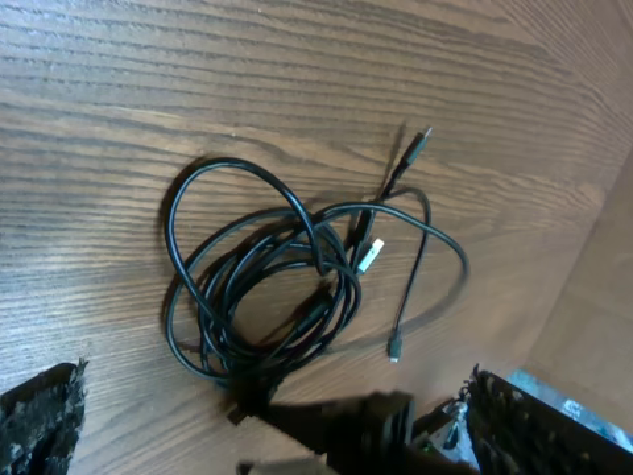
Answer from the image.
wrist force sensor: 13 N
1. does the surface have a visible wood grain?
yes, it does
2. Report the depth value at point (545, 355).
In camera coordinates, point (545, 355) has a depth of 39.7 inches.
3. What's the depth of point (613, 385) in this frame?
The distance between the lens and point (613, 385) is 36.7 inches.
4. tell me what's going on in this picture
a tangle of black cables with a few connector ends sits on a brown wooden surface. dark, rough-looking gripper parts poke in along the bottom edge, and there's a plain tan area off to the right.
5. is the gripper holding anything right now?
it doesn't look like it's gripping anything, though a dark part at the bottom reaches right up to the bundle and may be touching it.
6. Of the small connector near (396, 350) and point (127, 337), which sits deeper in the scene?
In terms of distance to the camera, between the small connector near (396, 350) and point (127, 337) the larger belongs to the small connector near (396, 350).
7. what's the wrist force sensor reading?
it's reading 13 N.
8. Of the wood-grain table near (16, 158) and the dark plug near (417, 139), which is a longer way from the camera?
Measured from the camera, the farther of the wood-grain table near (16, 158) and the dark plug near (417, 139) is the dark plug.
